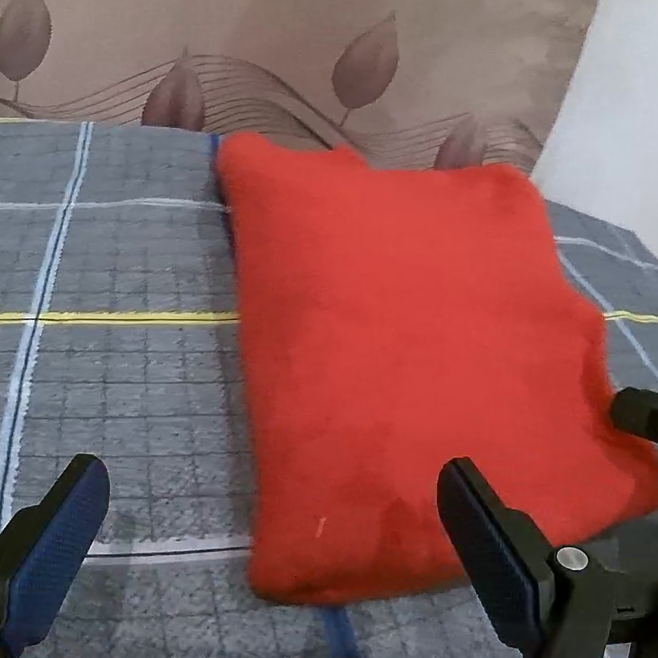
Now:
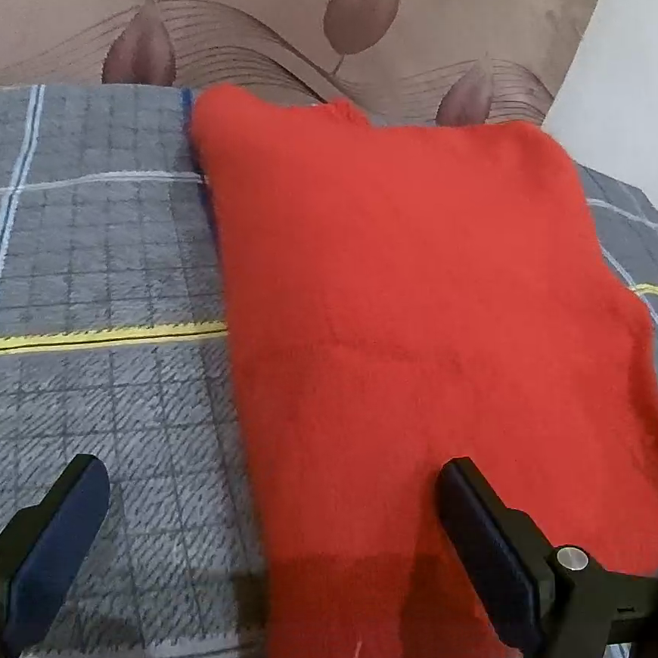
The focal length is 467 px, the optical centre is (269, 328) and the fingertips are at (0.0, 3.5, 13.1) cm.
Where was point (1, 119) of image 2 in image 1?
[54, 147]
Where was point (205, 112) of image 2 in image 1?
[229, 153]
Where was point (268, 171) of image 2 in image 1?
[277, 196]
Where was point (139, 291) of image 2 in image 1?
[170, 287]
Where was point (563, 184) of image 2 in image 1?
[530, 216]
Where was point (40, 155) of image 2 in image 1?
[88, 180]
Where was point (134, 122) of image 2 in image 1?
[168, 159]
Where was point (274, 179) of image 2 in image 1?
[281, 202]
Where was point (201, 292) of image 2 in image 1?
[220, 291]
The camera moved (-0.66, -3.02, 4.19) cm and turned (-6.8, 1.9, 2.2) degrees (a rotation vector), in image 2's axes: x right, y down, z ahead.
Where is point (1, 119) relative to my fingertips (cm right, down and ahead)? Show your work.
Same point in image 1: (54, 147)
Lens distortion: too large to triangulate
Depth ≈ 23.9 cm
Right of the camera ≈ -17.1 cm
Down from the camera ≈ -13.4 cm
From the fingertips = (right, down, depth) − fingertips = (-17.1, -13.4, 23.9) − (0.0, 3.5, 13.1) = (-17.1, -16.9, 10.8) cm
If I closed now, would that point be between the fingertips? no
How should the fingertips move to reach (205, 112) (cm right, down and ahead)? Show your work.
Same point in image 1: (229, 153)
Lens distortion: too large to triangulate
Depth ≈ 21.6 cm
Right of the camera ≈ -3.3 cm
Down from the camera ≈ -10.9 cm
From the fingertips = (right, down, depth) − fingertips = (-3.3, -10.9, 21.6) − (0.0, 3.5, 13.1) = (-3.3, -14.4, 8.5) cm
If I closed now, would that point be between the fingertips? no
